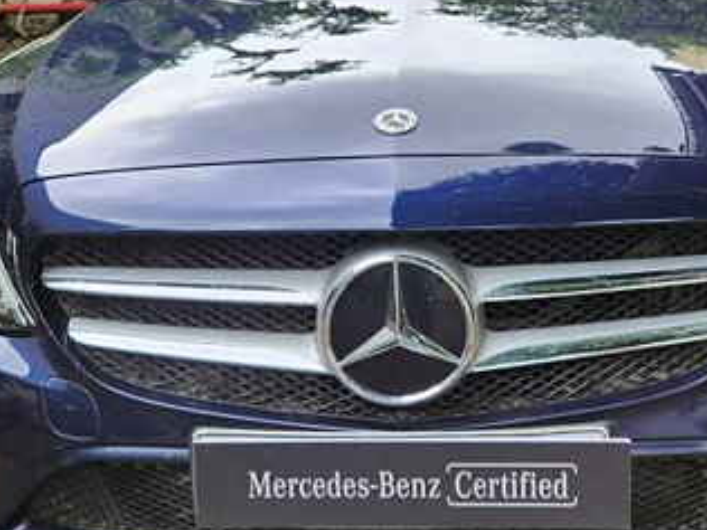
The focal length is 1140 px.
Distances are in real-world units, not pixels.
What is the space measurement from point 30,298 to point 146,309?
0.52 ft

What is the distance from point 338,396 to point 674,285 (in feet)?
1.50

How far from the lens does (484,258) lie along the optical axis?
147cm

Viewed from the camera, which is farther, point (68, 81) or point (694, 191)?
point (68, 81)

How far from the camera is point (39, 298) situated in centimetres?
157

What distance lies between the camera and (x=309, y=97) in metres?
1.69

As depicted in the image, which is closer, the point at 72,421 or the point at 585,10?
the point at 72,421

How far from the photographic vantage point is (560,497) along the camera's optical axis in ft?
4.71

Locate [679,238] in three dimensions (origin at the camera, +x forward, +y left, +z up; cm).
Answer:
(148, -43, 3)

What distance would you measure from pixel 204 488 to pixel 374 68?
26.8 inches

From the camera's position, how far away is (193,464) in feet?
4.91

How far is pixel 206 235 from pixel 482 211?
1.18ft

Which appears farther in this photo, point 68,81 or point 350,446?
point 68,81

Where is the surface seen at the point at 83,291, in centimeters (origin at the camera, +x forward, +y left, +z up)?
(156, 36, -3)

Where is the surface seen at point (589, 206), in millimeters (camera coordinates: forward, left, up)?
(1443, -301, 74)

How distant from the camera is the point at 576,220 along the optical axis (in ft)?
4.72

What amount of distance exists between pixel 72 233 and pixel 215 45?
583mm

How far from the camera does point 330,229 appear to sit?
1454 mm

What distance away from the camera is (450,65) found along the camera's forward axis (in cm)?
175

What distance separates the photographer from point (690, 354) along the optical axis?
1.47 meters

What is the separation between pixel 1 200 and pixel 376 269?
1.81 ft
